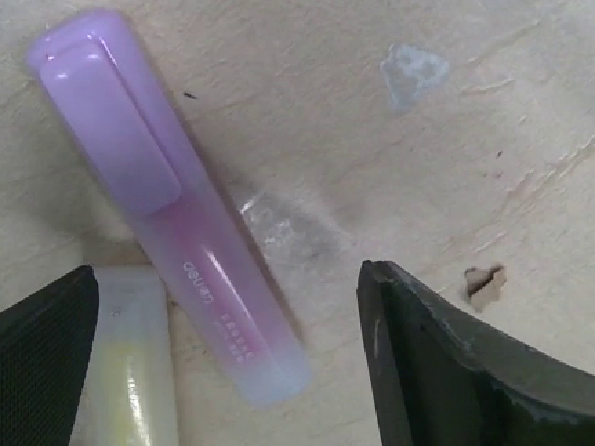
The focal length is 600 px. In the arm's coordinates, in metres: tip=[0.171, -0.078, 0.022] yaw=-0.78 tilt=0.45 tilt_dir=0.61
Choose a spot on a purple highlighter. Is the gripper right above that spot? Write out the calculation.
Purple highlighter: pixel (158, 196)
Going straight down, the gripper lands at: (236, 260)
Offset right in the image ≈ -0.018 m
Offset up in the image ≈ 0.021 m
Image right, in the arm's axes = (cos(yaw), sin(yaw)) = (cos(-0.78), sin(-0.78)) = (0.711, -0.703)
Image up, in the arm's axes = (-sin(yaw), cos(yaw)) = (0.703, 0.711)
Move = offset right × image right + offset up × image up = -0.018 × (0.711, -0.703) + 0.021 × (0.703, 0.711) = (0.002, 0.028) m
Goal = tip + move = (0.171, -0.078) + (0.002, 0.028) = (0.173, -0.050) m
Distance to move = √(0.002² + 0.028²) = 0.028 m
Lined up (within 0.02 m)? 0.028 ≥ 0.02, so no
